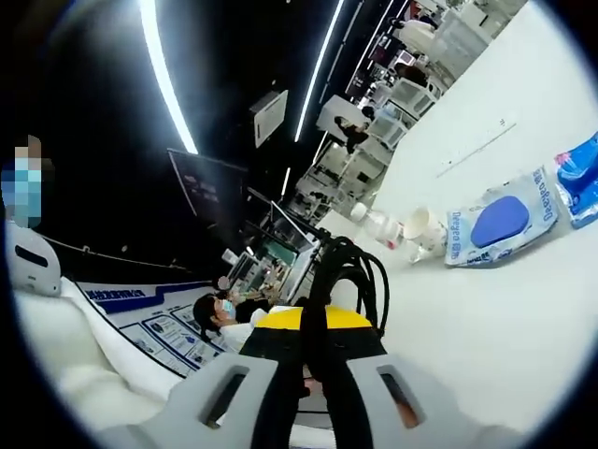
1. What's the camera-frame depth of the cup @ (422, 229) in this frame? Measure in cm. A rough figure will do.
28 cm
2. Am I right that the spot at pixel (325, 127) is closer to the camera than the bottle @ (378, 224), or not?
No
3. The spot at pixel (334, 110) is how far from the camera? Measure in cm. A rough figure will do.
486 cm
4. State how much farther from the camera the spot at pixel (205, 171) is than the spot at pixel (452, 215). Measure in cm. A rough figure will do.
39 cm
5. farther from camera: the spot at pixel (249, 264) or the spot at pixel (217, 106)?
The spot at pixel (249, 264)
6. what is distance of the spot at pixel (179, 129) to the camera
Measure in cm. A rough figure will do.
159 cm
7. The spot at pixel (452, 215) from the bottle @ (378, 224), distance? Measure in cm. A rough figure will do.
14 cm
